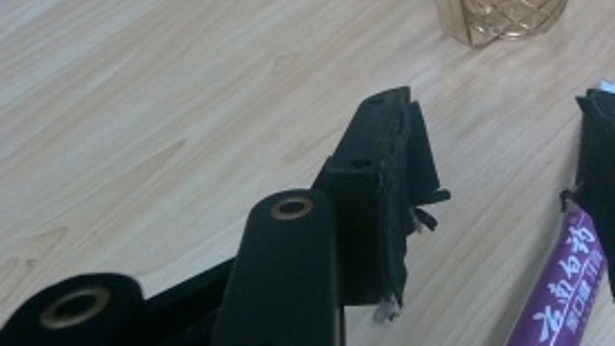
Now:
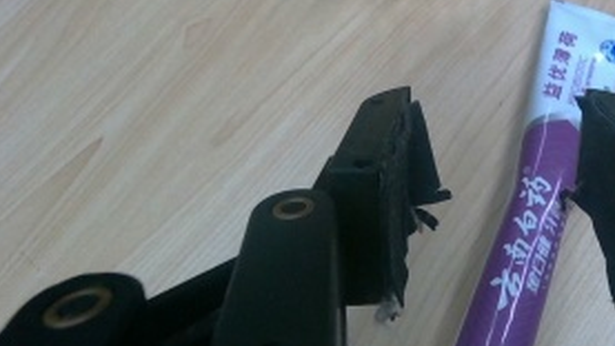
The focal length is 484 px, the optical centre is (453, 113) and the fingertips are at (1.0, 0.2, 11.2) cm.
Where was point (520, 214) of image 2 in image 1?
[565, 258]
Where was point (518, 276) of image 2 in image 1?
[559, 313]
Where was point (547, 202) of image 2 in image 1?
[590, 251]
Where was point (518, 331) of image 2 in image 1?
out of view
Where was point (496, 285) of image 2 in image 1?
[538, 318]
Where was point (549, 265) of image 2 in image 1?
[587, 308]
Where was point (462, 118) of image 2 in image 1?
[514, 171]
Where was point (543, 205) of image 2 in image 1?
[586, 253]
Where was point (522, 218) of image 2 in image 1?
[567, 262]
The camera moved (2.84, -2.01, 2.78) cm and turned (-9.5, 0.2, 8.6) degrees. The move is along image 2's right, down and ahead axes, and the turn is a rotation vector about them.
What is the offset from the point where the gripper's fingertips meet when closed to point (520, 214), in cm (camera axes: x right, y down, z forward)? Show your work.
In image 1: (565, 258)
Lens distortion: small
Without the rotation = (565, 258) rotated by (9.5, -0.2, -8.6) degrees = (574, 157)
Shift in y = 157 − 214 = -57 px
Pixels from centre = 157 − 113 = 44 px
Depth = (focal length × move down − pixels from centre × move ahead) ÷ shift = (484 × (-2.01) − 44 × 2.78) ÷ (-57) = (-972.84 − 122.32) ÷ (-57) = -1095.16 ÷ (-57) = 19.2 cm
Right of the camera = (x − centre x) × depth ÷ focal length = (520 − 453) × 19.2 ÷ 484 = 2.7 cm
Down from the camera = (y − centre y) × depth ÷ focal length = (214 − 113) × 19.2 ÷ 484 = 4.0 cm
From the fingertips = (right, down, depth) − fingertips = (2.7, 4.0, 19.2) − (1.0, 0.2, 11.2) = (1.7, 3.8, 8.0) cm
Would the fingertips close on that exact spot? no
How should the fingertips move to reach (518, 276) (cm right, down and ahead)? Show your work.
In image 1: (559, 313)
Lens distortion: small
Without the rotation = (559, 313) rotated by (9.5, -0.2, -8.6) degrees = (574, 208)
Shift in y = 208 − 276 = -68 px
Pixels from centre = 208 − 113 = 95 px
Depth = (focal length × move down − pixels from centre × move ahead) ÷ shift = (484 × (-2.01) − 95 × 2.78) ÷ (-68) = (-972.84 − 264.1) ÷ (-68) = -1236.94 ÷ (-68) = 18.2 cm
Right of the camera = (x − centre x) × depth ÷ focal length = (518 − 453) × 18.2 ÷ 484 = 2.4 cm
Down from the camera = (y − centre y) × depth ÷ focal length = (276 − 113) × 18.2 ÷ 484 = 6.1 cm
From the fingertips = (right, down, depth) − fingertips = (2.4, 6.1, 18.2) − (1.0, 0.2, 11.2) = (1.4, 5.9, 7.0) cm
Would the fingertips close on that exact spot? no
